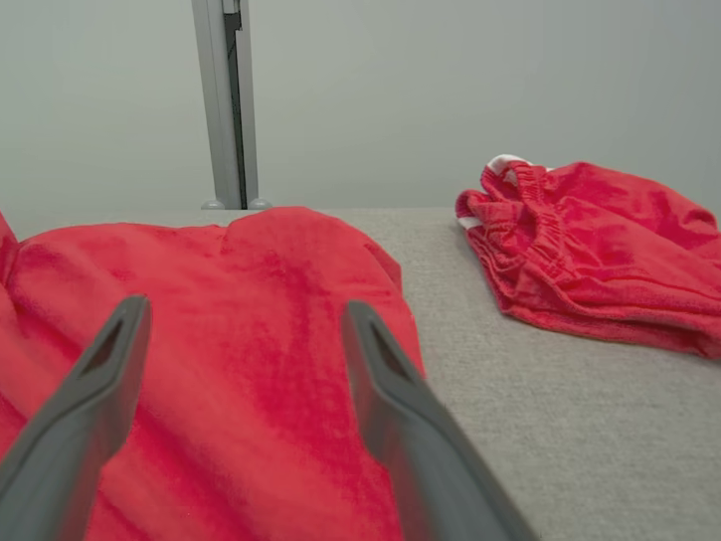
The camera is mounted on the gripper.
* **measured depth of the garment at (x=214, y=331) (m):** 0.243
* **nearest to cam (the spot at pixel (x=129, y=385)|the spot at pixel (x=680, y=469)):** spot at pixel (x=129, y=385)
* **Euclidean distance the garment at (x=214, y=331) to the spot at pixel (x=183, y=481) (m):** 0.089
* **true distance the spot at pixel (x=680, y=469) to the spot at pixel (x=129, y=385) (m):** 0.218
